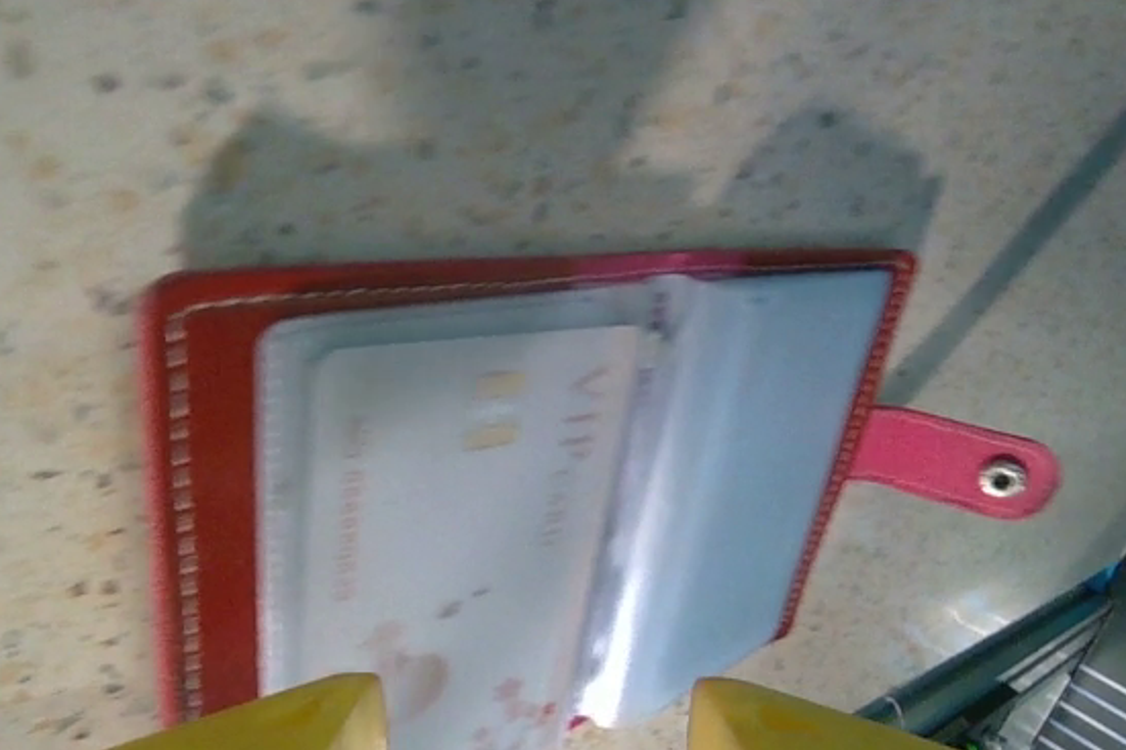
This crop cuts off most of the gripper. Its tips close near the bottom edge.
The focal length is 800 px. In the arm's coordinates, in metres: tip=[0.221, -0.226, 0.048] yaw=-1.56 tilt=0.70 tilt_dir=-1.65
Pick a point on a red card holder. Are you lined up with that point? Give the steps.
Red card holder: at (205, 323)
Spot straight below the gripper: (402, 584)
Offset right in the picture ≈ -0.018 m
Offset up in the picture ≈ 0.044 m
Picture right, in the arm's axes = (cos(yaw), sin(yaw)) = (cos(-1.56), sin(-1.56)) = (0.011, -1.000)
Picture up, in the arm's axes = (-sin(yaw), cos(yaw)) = (1.000, 0.011)
Move = offset right × picture right + offset up × picture up = -0.018 × (0.011, -1.000) + 0.044 × (1.000, 0.011) = (0.044, 0.018) m
New position = tip + move = (0.221, -0.226) + (0.044, 0.018) = (0.265, -0.208) m
Distance to move = √(0.044² + 0.018²) = 0.048 m
Lined up (within 0.02 m)? 0.048 ≥ 0.02, so no
